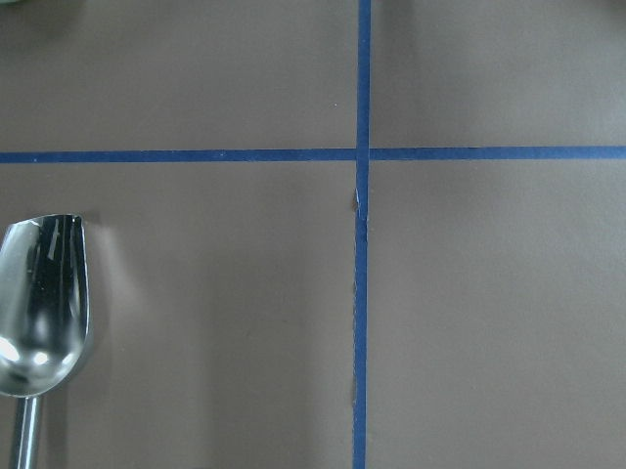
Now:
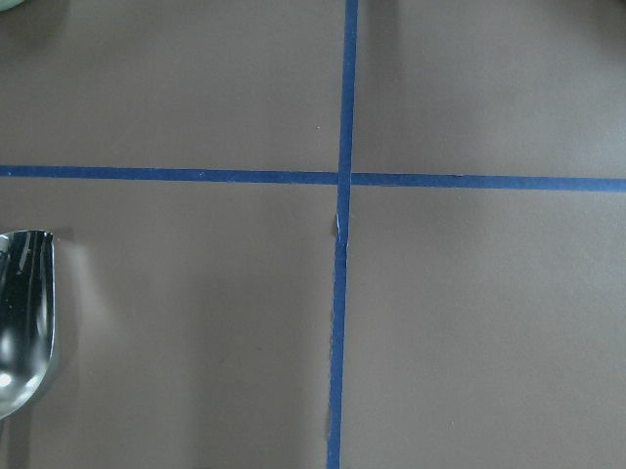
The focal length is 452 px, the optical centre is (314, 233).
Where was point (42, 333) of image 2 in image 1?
[75, 313]
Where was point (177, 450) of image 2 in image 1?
[209, 421]
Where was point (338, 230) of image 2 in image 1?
[358, 204]
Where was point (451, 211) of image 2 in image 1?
[468, 183]
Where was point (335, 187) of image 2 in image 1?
[354, 162]
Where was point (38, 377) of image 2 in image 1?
[74, 354]
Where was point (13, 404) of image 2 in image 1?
[51, 380]
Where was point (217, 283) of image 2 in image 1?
[242, 260]
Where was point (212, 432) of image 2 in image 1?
[242, 402]
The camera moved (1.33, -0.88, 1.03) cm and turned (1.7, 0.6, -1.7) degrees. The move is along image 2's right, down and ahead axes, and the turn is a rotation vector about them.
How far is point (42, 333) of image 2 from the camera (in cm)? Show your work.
In image 1: (75, 313)
Lens distortion: small
Without the rotation = (75, 313) rotated by (-1.7, -0.6, 1.7) degrees = (65, 320)
Disparity in x = 65 - 42 = 23 px
Pixels from centre = 65 - 314 = -249 px
Depth = (focal length × move right - pixels from centre × move ahead) / disparity = (452 × 1.33 - (-249) × 1.03) / 23 = (601.16 - (-256.47)) / 23 = 857.63 / 23 = 37.3 cm
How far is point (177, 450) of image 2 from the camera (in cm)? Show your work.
In image 1: (209, 421)
Lens distortion: small
Without the rotation = (209, 421) rotated by (-1.7, -0.6, 1.7) degrees = (197, 434)
Disparity in x = 197 - 177 = 20 px
Pixels from centre = 197 - 314 = -117 px
Depth = (focal length × move right - pixels from centre × move ahead) / disparity = (452 × 1.33 - (-117) × 1.03) / 20 = (601.16 - (-120.51)) / 20 = 721.67 / 20 = 36.1 cm
